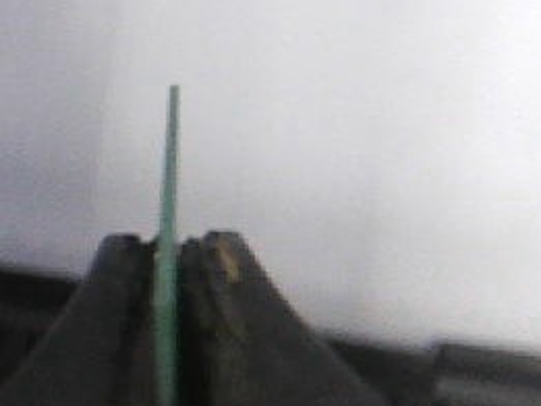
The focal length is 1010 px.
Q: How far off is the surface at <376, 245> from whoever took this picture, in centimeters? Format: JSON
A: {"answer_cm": 26.1}
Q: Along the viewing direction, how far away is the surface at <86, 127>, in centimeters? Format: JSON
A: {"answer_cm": 26.1}
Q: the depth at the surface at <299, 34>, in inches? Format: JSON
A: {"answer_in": 10.3}
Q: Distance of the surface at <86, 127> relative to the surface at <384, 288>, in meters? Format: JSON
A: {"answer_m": 0.086}
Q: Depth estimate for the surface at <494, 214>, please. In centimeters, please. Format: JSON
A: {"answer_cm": 26.1}
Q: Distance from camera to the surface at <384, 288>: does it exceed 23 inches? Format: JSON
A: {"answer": false}
